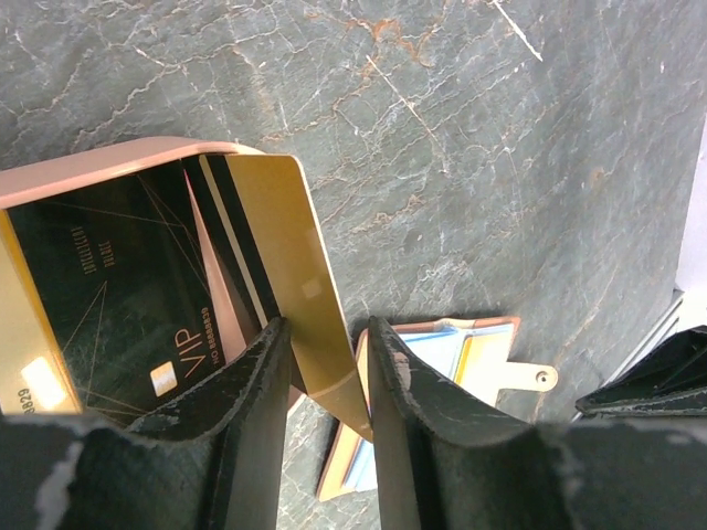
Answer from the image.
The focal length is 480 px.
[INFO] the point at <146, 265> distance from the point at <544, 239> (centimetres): 29
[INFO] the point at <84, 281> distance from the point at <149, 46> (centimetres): 7
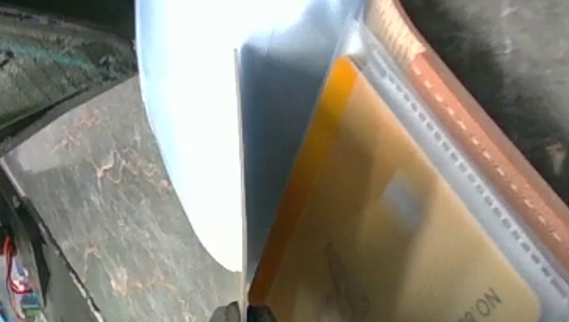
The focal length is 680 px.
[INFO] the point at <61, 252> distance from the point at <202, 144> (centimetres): 30
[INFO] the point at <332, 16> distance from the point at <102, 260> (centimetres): 26
